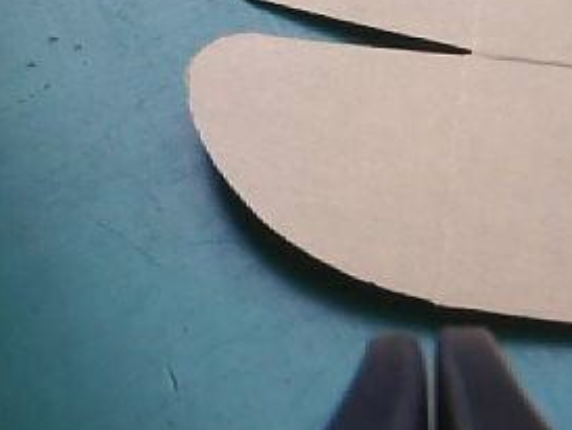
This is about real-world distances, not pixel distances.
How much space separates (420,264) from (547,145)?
62mm

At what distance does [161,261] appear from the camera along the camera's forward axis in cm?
32.7

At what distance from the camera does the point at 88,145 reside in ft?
1.17

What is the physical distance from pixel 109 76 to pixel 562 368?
7.41 inches

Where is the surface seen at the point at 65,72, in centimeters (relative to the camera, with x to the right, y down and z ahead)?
(-7.7, -5.1, 37.7)

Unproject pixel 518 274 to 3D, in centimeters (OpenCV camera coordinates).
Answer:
(7.0, 1.8, 30.8)

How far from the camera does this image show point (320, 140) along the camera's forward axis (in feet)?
1.14

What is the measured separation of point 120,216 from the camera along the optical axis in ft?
1.11

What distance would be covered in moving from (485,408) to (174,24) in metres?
0.31

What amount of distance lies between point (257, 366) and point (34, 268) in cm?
7.9

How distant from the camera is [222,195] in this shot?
0.34 m

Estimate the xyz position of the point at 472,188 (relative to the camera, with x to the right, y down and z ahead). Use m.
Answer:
(0.060, -0.008, 0.327)

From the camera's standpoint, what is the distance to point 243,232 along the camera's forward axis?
1.082 feet

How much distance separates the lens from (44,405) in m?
0.30

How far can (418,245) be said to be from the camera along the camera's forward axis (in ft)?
1.04

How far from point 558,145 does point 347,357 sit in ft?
0.33

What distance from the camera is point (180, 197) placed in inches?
13.40

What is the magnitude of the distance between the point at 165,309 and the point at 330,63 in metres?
0.11
